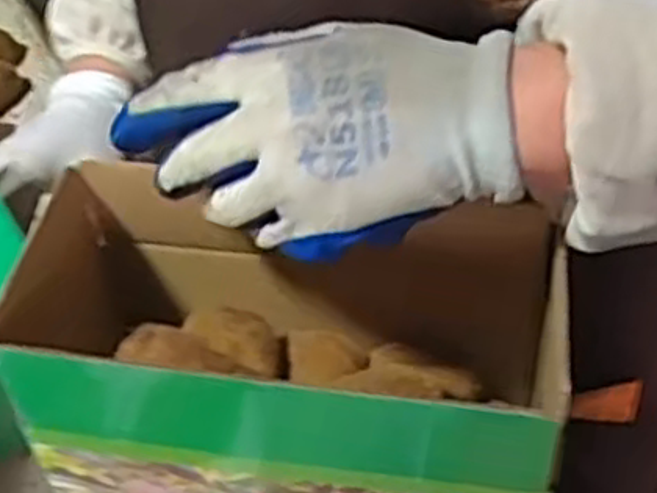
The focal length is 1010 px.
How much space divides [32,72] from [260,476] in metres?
0.72

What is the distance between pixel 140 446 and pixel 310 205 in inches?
5.72

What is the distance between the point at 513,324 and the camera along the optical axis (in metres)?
0.52

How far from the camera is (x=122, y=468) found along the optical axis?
0.48 meters

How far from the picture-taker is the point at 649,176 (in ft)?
1.25

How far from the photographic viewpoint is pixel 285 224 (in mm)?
409

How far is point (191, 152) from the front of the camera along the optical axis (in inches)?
16.19

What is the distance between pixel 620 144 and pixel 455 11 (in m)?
0.09

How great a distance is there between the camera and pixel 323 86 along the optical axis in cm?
38.2

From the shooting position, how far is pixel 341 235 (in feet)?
1.32

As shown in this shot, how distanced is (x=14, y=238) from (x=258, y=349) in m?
0.12

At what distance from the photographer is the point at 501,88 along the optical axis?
39.6cm

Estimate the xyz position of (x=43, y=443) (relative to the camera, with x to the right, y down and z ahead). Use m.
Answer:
(-0.130, 0.091, 0.479)

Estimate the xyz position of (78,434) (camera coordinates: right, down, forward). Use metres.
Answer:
(-0.110, 0.084, 0.462)

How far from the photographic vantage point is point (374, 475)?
17.34 inches

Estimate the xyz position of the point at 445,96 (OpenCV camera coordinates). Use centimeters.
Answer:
(4.6, -5.9, 39.5)

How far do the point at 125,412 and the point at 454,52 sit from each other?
205mm

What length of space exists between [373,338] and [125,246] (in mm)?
140
